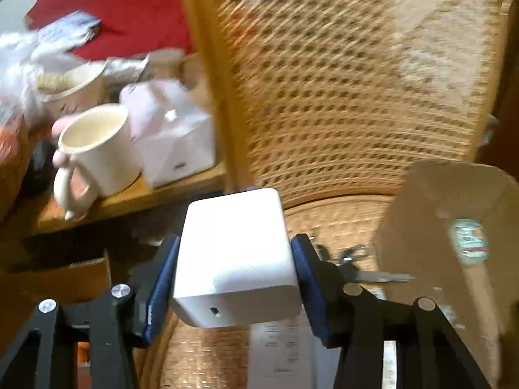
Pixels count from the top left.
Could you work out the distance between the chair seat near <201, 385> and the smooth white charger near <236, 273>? It's about 15.3 cm.
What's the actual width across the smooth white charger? Looks like 4.6 cm.
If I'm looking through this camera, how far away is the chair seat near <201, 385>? It's roughly 15.8 cm from the lens.
